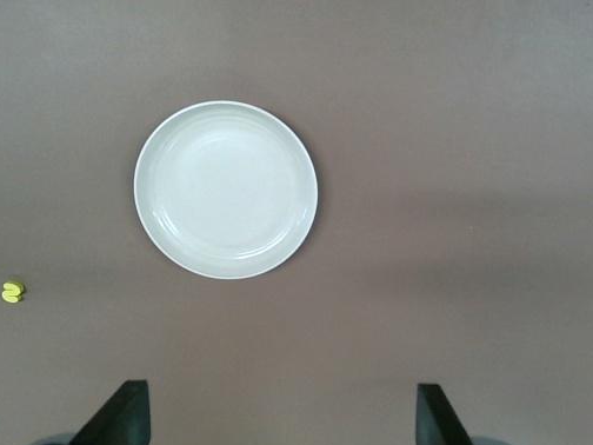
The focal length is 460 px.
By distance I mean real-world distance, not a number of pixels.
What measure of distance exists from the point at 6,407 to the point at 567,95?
2.603 ft

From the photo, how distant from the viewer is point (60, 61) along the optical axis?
19.35 inches

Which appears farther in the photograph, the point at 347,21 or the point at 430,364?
the point at 430,364

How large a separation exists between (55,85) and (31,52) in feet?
0.128

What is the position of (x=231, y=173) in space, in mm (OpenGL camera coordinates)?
(-73, 55, -516)

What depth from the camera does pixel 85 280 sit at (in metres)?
0.559

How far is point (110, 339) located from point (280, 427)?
9.87 inches

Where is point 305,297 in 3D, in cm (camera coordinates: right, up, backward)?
(1.1, -9.2, -55.9)

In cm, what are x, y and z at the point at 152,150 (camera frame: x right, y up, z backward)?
(-15.3, 7.7, -49.4)

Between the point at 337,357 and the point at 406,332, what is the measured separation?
0.094 metres

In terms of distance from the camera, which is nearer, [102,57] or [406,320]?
[102,57]

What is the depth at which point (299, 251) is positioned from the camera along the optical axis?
543 mm

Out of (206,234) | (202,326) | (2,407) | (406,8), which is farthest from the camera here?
(2,407)

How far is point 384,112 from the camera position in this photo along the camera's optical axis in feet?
1.639

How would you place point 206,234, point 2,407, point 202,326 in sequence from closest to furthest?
point 206,234, point 202,326, point 2,407

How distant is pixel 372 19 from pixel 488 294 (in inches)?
13.82

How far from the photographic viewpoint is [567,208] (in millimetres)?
524

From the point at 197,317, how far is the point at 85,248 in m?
0.155

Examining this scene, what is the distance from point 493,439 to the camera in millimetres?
605

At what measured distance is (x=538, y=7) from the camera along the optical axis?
0.467 metres

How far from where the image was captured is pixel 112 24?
1.576 feet

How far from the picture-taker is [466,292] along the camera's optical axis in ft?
1.813

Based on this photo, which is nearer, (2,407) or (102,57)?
(102,57)
